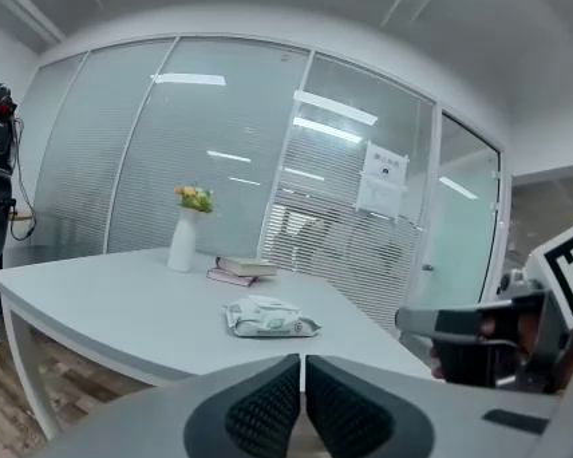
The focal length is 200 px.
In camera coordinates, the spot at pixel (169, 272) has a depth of 2.2ft.
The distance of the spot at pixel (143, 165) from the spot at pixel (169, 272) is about 3.3ft.
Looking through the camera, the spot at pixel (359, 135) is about 4.4ft away.
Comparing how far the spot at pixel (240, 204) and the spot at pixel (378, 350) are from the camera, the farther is the spot at pixel (240, 204).
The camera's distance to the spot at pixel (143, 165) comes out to 4.1ft.
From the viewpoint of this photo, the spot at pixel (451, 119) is 4.8ft away.
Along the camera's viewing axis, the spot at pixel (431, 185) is 4.4ft out.
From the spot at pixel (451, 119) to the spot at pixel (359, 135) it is 3.6ft.
